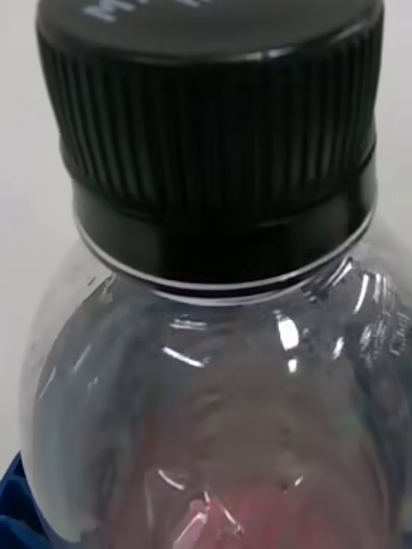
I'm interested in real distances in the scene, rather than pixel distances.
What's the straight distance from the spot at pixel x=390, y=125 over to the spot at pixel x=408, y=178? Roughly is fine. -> ~4 centimetres
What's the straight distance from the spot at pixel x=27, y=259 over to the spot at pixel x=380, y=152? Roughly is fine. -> ~21 centimetres
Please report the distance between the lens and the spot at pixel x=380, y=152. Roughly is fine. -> ~33 centimetres
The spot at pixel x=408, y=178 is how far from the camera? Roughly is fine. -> ~35 centimetres
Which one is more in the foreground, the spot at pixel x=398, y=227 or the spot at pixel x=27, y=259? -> The spot at pixel x=27, y=259
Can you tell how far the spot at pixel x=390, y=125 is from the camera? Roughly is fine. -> ~33 centimetres
